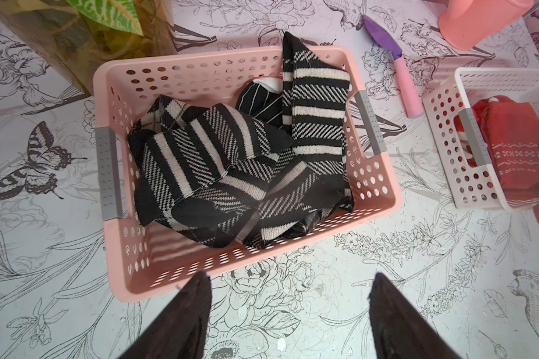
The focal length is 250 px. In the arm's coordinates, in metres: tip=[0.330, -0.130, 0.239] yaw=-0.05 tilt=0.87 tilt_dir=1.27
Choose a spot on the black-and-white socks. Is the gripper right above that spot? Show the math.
Black-and-white socks: at (225, 168)
Going straight down, the gripper lands at: (247, 263)
Gap right in the picture ~ -0.027 m
Gap up in the picture ~ 0.087 m
Picture right, in the arm's axes = (cos(yaw), sin(yaw)) = (cos(-0.05), sin(-0.05)) = (0.999, -0.050)
Picture up, in the arm's axes = (-sin(yaw), cos(yaw)) = (0.050, 0.999)
Move = gap right * picture right + gap up * picture up = -0.027 * (0.999, -0.050) + 0.087 * (0.050, 0.999) = (-0.023, 0.088) m
Target = tip + move = (0.330, -0.130) + (-0.023, 0.088) = (0.307, -0.042) m
Length of the move = sqrt((-0.023)**2 + 0.088**2) = 0.091 m
Lined up (within 0.02 m)? 0.091 >= 0.02, so no
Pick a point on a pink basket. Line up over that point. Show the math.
Pink basket: at (119, 235)
Going straight down, the gripper lands at: (247, 263)
Gap right in the picture ~ -0.107 m
Gap up in the picture ~ 0.022 m
Picture right, in the arm's axes = (cos(yaw), sin(yaw)) = (cos(-0.05), sin(-0.05)) = (0.999, -0.050)
Picture up, in the arm's axes = (-sin(yaw), cos(yaw)) = (0.050, 0.999)
Move = gap right * picture right + gap up * picture up = -0.107 * (0.999, -0.050) + 0.022 * (0.050, 0.999) = (-0.106, 0.027) m
Target = tip + move = (0.330, -0.130) + (-0.106, 0.027) = (0.224, -0.103) m
Length of the move = sqrt((-0.106)**2 + 0.027**2) = 0.109 m
Lined up to begin with (within 0.02 m)? 0.109 >= 0.02, so no
